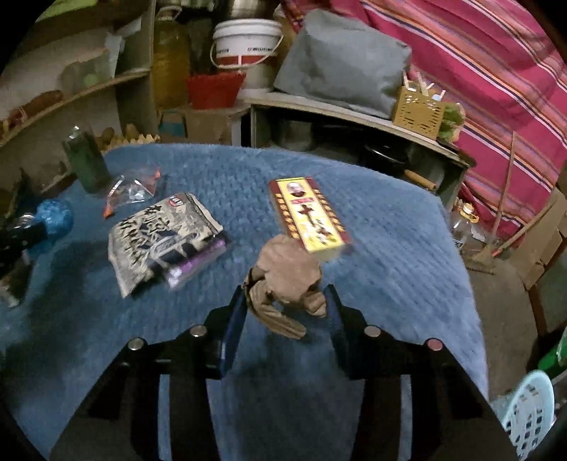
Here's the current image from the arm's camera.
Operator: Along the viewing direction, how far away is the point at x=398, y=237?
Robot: It's 23.8 centimeters away.
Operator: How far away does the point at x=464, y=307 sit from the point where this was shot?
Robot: Depth: 16.5 centimeters.
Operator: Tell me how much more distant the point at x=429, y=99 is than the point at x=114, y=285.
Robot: Roughly 29.4 centimeters.
